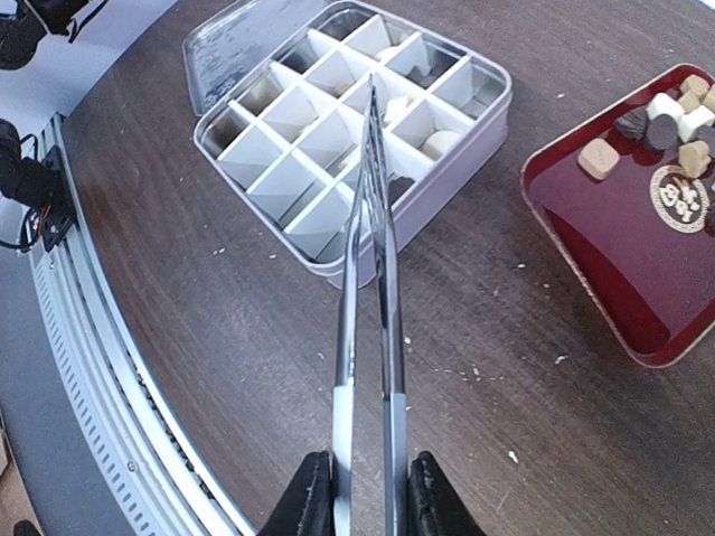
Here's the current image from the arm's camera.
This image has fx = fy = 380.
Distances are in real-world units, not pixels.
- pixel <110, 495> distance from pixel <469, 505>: 33 centimeters
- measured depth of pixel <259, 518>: 24 centimeters
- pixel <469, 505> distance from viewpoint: 20 centimeters
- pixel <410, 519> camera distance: 7 centimeters
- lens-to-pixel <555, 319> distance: 22 centimeters
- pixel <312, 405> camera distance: 25 centimeters
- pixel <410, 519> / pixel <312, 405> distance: 19 centimeters
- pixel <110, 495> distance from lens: 27 centimeters
